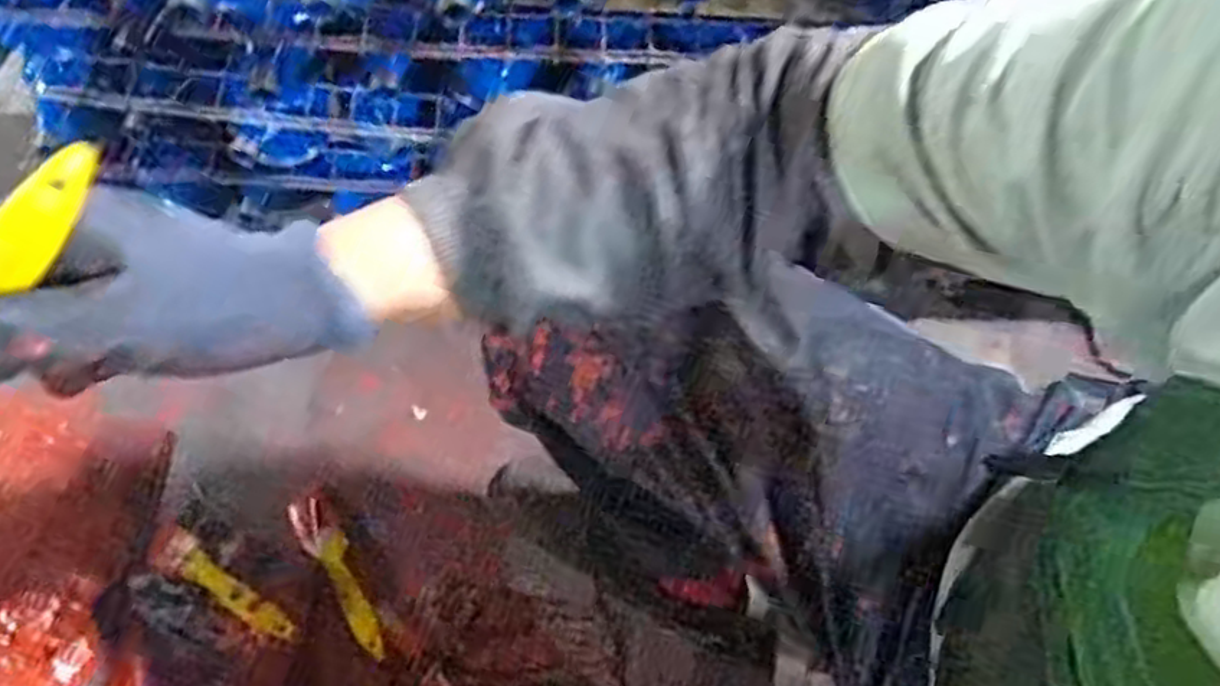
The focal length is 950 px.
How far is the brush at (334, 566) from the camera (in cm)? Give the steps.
Opposite edges: (300, 497), (384, 661)
True size parallel to the image plane ≈ 15.6 cm
Size in pixels = √((384 − 300)² + (661 − 497)²) = 184 px
Distance = focal length × true size / size in pixels = 950 × 15.6 / 184 = 80.5 cm
